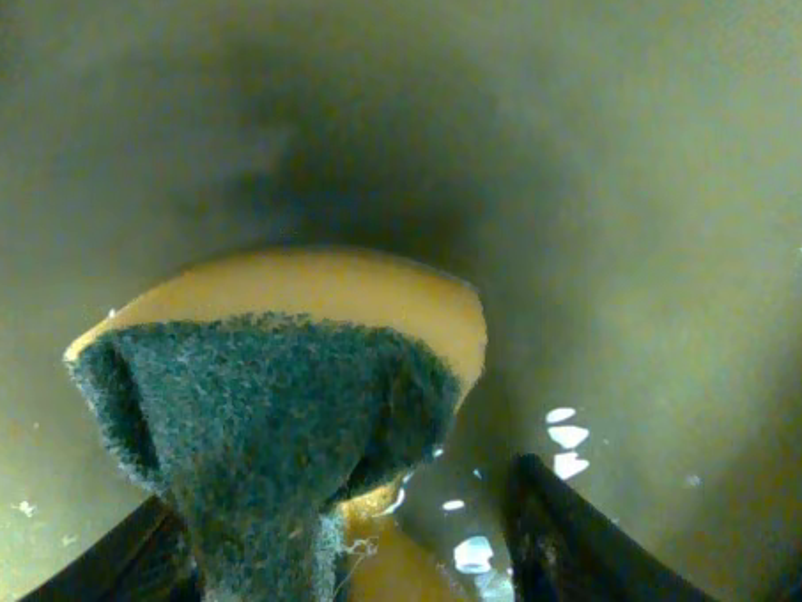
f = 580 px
I need to line up with the sponge. How far sideways? Report lengths in centimetres. -> 0.9 cm left
Which vertical adjustment, up or down in the camera picture, aims the jaws straight at the sponge? -> up
